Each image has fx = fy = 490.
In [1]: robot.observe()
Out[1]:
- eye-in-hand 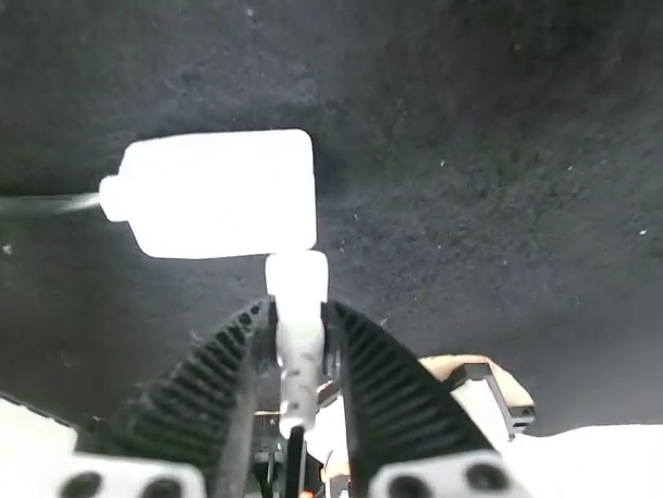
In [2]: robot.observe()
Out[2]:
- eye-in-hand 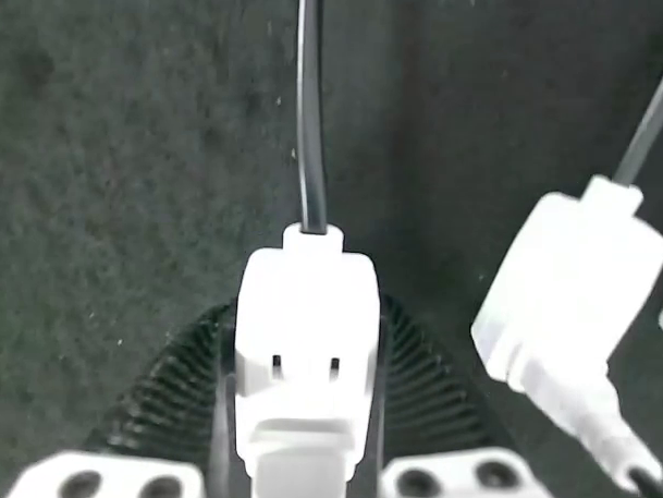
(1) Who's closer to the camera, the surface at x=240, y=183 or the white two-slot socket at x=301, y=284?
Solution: white two-slot socket at x=301, y=284
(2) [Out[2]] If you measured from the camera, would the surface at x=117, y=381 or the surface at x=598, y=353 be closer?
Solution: surface at x=598, y=353
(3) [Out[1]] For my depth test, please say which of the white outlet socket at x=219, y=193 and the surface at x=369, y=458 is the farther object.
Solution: white outlet socket at x=219, y=193
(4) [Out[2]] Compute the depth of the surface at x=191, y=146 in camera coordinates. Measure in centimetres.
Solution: 12.9
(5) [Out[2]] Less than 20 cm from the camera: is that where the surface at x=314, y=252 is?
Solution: yes
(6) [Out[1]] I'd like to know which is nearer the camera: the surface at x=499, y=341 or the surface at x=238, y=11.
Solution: surface at x=238, y=11
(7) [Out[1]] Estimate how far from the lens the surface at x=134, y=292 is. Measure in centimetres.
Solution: 17.6
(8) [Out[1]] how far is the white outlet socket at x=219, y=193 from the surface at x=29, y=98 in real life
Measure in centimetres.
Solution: 5.0
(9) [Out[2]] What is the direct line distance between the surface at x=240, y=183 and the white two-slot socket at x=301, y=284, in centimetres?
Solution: 4.2
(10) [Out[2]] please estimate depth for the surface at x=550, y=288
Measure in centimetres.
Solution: 12.4
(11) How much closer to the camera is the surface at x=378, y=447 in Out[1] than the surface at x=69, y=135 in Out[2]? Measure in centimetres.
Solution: 4.5
